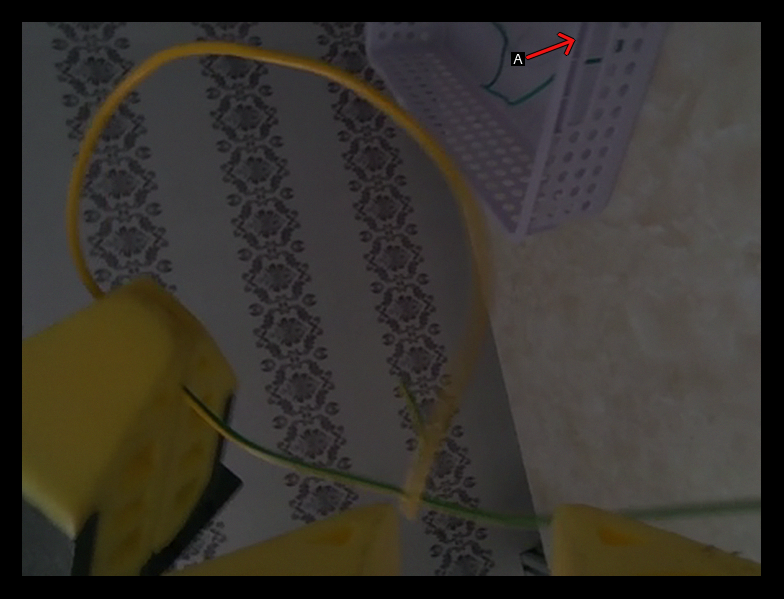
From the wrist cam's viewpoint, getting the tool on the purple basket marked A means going up.
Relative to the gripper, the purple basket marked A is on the right.
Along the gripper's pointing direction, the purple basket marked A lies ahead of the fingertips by 30.7 cm.
